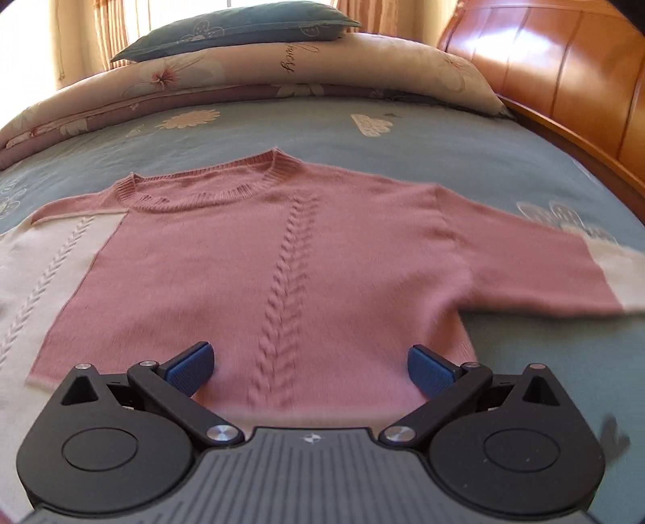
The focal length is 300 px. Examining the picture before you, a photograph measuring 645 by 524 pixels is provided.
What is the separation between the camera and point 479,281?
0.170m

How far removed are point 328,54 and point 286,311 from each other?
0.699m

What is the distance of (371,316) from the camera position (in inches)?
6.48

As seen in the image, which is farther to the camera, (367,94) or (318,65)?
(367,94)

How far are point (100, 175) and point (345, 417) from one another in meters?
0.472

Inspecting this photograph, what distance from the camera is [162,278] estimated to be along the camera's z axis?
0.634 feet

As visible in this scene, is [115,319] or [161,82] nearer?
[115,319]

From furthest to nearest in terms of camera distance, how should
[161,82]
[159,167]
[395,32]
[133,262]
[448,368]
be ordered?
[395,32], [161,82], [159,167], [133,262], [448,368]

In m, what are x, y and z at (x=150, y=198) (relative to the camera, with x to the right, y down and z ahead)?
(-0.176, -0.085, 0.283)

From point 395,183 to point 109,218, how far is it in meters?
0.300

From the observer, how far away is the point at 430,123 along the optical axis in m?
0.501

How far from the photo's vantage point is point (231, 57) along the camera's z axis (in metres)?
0.577

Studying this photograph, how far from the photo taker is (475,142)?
43.6cm

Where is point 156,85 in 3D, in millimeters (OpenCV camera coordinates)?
(-416, -509, 597)

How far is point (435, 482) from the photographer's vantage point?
41mm

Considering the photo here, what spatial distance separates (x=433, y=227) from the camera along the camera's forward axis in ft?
0.730

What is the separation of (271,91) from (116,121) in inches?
18.64

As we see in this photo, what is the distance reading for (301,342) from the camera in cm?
15.5

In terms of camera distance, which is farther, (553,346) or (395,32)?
(395,32)

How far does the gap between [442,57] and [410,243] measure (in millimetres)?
773

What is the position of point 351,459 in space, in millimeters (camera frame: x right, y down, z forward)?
(7, 35, 49)

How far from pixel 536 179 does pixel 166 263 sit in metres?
0.495

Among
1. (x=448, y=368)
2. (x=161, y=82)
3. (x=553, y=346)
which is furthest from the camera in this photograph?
(x=161, y=82)
